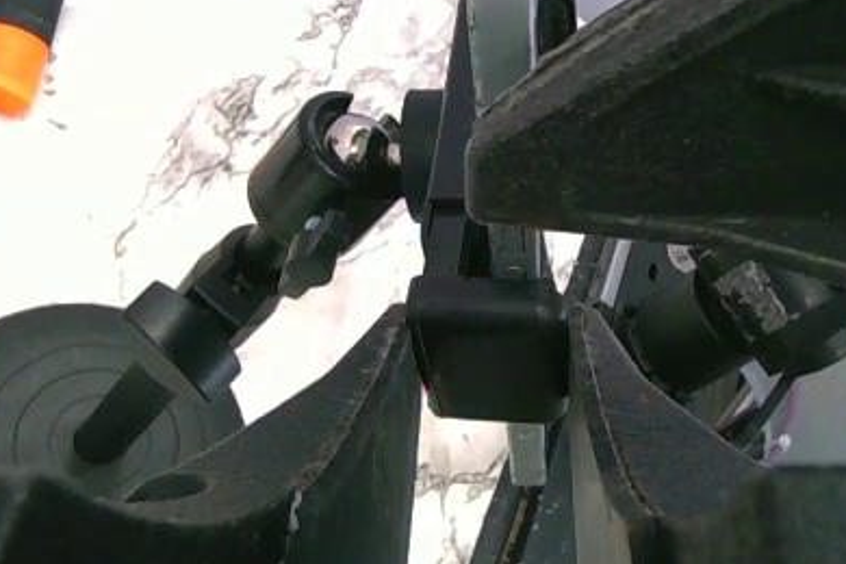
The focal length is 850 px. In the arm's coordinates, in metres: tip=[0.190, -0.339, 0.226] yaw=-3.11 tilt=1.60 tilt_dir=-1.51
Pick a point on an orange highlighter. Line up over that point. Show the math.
Orange highlighter: at (14, 33)
Spot straight below the gripper: (495, 326)
Gap right in the image ~ -0.116 m
Gap up in the image ~ 0.198 m
Image right, in the arm's axes = (cos(yaw), sin(yaw)) = (cos(-3.11), sin(-3.11)) = (-1.000, -0.032)
Image up, in the arm's axes = (-sin(yaw), cos(yaw)) = (0.032, -1.000)
Move = gap right * image right + gap up * image up = -0.116 * (-1.000, -0.032) + 0.198 * (0.032, -1.000) = (0.122, -0.194) m
New position = tip + move = (0.190, -0.339) + (0.122, -0.194) = (0.312, -0.533) m
Length of the move = sqrt(0.122**2 + (-0.194)**2) = 0.229 m
Lined up to begin with (within 0.02 m)? 0.229 >= 0.02, so no
